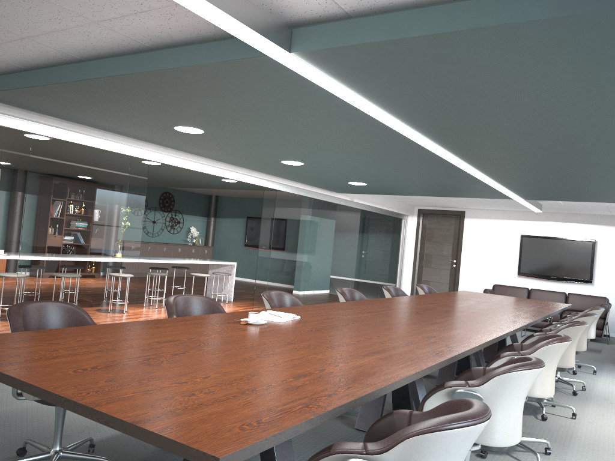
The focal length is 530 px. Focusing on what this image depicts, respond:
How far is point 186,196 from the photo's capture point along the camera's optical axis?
1407 centimetres

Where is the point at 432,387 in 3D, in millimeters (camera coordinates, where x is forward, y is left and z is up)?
(4720, -1104, -1392)

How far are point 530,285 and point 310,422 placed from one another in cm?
999

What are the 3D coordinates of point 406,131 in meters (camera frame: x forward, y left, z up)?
(3.73, -0.70, 0.70)

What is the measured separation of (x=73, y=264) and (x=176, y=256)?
8541 millimetres

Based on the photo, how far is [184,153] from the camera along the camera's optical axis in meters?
5.87

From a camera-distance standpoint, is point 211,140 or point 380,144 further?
point 211,140

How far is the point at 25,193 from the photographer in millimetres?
4494

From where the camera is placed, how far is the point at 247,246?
555 inches

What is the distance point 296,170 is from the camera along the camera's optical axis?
6.49 meters

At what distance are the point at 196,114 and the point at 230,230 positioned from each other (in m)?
10.7

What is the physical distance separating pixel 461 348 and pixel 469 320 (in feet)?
4.29

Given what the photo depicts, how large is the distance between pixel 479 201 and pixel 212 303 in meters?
7.21

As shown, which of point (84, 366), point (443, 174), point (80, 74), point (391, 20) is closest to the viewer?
point (84, 366)

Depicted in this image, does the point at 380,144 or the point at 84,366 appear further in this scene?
the point at 380,144

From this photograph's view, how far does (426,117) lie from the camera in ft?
11.1

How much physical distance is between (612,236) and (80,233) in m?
9.04

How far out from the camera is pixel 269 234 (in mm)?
7465

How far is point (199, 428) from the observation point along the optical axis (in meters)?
1.27

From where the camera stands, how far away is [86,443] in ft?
9.30

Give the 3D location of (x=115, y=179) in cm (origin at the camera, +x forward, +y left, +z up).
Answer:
(524, 189, 50)

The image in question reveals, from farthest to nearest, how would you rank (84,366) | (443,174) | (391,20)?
(443,174)
(391,20)
(84,366)

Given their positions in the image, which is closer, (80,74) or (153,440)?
(153,440)
